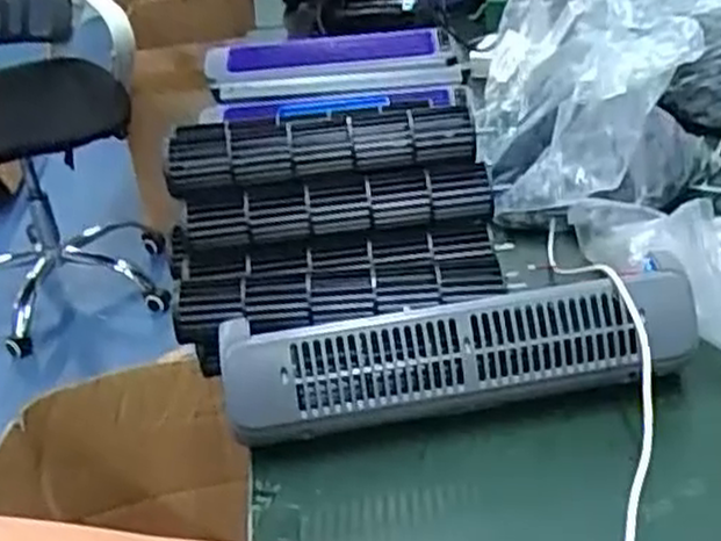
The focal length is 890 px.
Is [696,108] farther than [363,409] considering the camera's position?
Yes

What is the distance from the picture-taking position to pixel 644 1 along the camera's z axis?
2.589 feet

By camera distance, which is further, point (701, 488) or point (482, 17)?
point (482, 17)

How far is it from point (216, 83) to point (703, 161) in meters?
0.490

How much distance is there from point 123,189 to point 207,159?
4.215ft

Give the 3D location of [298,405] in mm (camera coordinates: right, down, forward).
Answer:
(-38, 83, 545)

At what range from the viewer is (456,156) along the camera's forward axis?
623 mm

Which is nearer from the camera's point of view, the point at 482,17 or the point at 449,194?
the point at 449,194

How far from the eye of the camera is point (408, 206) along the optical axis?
2.052ft

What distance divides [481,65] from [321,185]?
1.375 feet

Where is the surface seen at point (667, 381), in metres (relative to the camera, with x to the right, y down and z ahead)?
(0.200, 0.072, 0.579)

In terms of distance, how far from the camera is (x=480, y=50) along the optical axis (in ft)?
3.202

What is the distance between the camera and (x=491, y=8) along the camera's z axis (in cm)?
109.7

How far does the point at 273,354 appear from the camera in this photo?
54.5cm

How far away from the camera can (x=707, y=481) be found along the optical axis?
51.4cm

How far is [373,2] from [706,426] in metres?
0.771

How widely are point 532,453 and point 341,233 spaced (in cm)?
20.0

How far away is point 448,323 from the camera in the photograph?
1.798ft

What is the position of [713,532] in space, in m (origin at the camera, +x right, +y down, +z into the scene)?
(0.194, 0.144, 0.488)

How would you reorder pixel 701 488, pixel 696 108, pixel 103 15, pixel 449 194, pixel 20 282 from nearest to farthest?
1. pixel 701 488
2. pixel 449 194
3. pixel 696 108
4. pixel 103 15
5. pixel 20 282

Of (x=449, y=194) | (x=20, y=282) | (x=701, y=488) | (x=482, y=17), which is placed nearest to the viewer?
(x=701, y=488)

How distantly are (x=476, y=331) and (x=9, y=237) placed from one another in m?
1.533

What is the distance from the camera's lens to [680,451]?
1.754 ft
